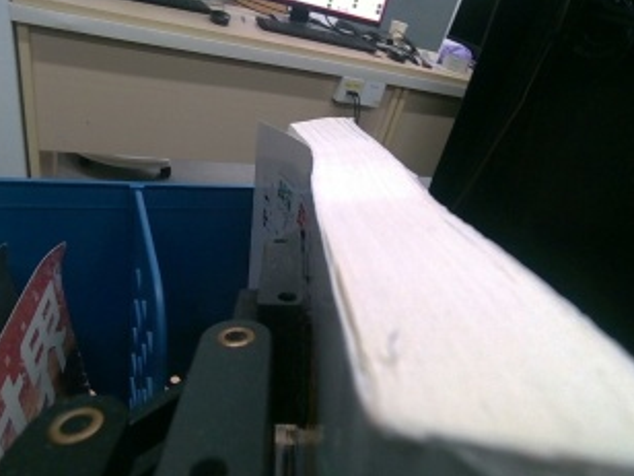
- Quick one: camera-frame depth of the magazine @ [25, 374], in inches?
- The magazine @ [25, 374] sits 5.5 in from the camera.
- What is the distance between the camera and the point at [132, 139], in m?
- In this image, the depth of the point at [132, 139] is roughly 1.368 m.
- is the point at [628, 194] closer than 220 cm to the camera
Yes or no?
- yes
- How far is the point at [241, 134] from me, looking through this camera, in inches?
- The point at [241, 134] appears at a camera distance of 59.0 in.
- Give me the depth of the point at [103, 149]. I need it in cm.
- The distance from the camera to the point at [103, 149] is 135.6 cm.
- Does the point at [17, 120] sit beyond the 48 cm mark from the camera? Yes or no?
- yes
